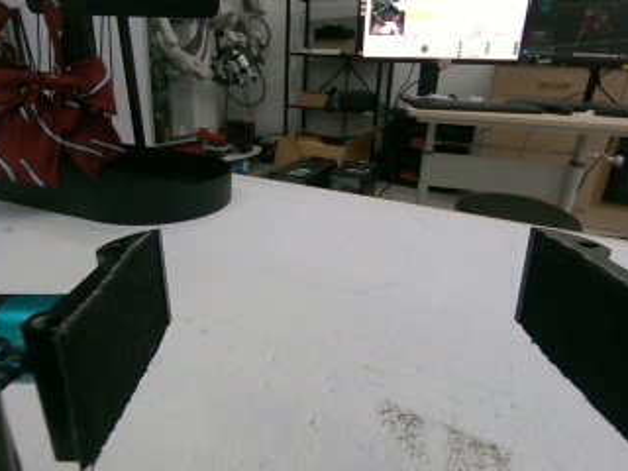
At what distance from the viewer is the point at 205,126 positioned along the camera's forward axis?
3.13 m

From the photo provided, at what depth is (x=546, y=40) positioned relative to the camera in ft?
5.21

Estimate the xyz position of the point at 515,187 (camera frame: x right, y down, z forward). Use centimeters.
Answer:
(84.6, -20.3, 182.5)

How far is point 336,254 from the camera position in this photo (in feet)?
1.05

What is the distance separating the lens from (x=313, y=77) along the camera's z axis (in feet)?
11.06

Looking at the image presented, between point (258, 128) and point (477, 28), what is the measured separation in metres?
2.20

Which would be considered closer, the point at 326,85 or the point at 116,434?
the point at 116,434

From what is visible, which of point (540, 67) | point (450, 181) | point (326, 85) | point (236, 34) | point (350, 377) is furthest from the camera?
point (326, 85)

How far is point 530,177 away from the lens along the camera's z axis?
1793 mm

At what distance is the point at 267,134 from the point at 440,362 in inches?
135.25

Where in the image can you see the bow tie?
(38,108)

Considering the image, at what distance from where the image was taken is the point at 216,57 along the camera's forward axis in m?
3.01

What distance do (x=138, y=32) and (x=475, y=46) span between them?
1.90 metres

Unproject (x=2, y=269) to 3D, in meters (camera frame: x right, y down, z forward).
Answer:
(-0.203, 0.022, 0.268)

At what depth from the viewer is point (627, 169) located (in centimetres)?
230.6

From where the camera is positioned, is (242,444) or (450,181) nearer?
(242,444)

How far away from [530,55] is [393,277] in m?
1.66

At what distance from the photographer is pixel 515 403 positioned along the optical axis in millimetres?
186
